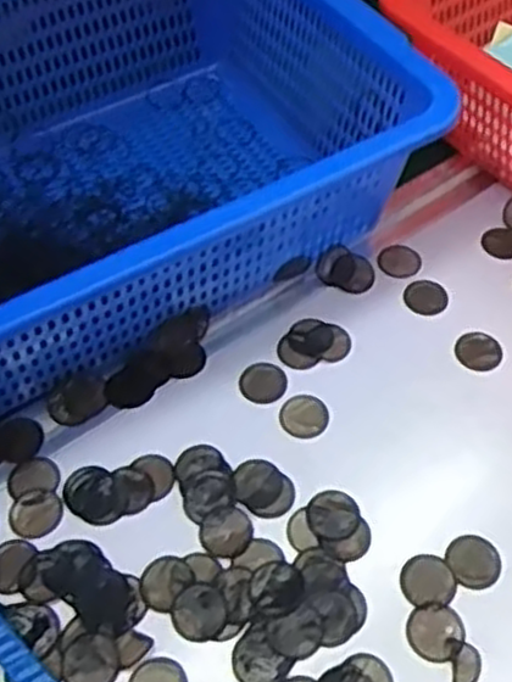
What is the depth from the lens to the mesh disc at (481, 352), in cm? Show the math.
Edge pixels: (454, 352), (503, 352)
Physical size across the view ≈ 3.0 cm
Apparent size = 503 - 454 = 49 px
Focal length ≈ 870 px
Depth = focal length · physical size / apparent size = 870 · 3.0 / 49 = 53.3 cm
